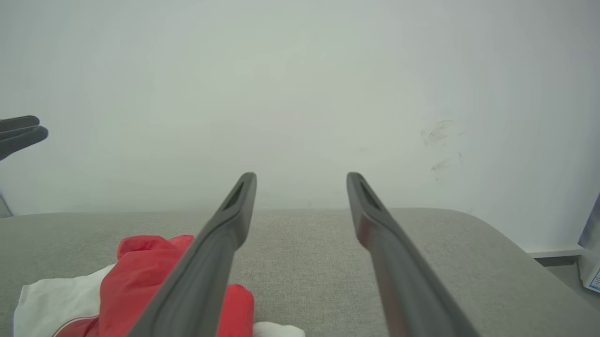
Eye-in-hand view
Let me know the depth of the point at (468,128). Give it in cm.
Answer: 57.3
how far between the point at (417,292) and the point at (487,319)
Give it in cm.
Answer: 28.0
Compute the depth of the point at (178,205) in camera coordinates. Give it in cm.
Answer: 69.6
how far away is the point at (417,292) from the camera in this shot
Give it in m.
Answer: 0.058
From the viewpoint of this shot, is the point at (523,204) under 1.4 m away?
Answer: Yes
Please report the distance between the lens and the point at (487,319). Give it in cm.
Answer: 23.4
